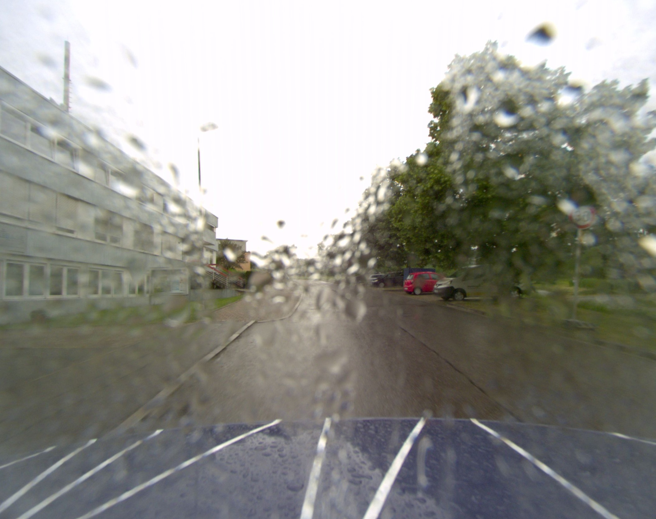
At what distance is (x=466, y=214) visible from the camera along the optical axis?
11211 millimetres

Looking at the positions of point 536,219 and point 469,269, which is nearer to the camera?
point 536,219

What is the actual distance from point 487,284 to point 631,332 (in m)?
5.15

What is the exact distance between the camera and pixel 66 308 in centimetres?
1363

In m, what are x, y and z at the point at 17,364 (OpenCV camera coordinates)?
(-5.76, 1.96, 5.16)

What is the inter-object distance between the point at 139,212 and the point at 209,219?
11.7m

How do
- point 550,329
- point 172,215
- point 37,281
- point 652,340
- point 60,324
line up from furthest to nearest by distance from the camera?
point 172,215 > point 37,281 > point 60,324 > point 550,329 > point 652,340

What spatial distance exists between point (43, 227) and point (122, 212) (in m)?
4.87

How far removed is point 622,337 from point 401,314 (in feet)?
20.5

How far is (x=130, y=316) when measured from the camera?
12614 millimetres

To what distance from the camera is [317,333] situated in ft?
26.9

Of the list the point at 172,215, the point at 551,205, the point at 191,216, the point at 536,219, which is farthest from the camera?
the point at 191,216

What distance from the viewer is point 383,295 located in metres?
20.7

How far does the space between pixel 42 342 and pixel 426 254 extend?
13.7 metres

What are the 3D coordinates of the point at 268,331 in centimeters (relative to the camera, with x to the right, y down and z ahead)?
(-187, 229, 885)

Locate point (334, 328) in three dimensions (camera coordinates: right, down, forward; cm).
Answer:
(21, 226, 904)

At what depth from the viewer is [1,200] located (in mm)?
11250

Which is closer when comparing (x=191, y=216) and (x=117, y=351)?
(x=117, y=351)

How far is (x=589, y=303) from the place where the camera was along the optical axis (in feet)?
38.7

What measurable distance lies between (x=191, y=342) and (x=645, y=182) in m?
13.3

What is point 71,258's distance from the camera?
45.9 feet

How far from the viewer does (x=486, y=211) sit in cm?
913

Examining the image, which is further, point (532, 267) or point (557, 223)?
point (532, 267)
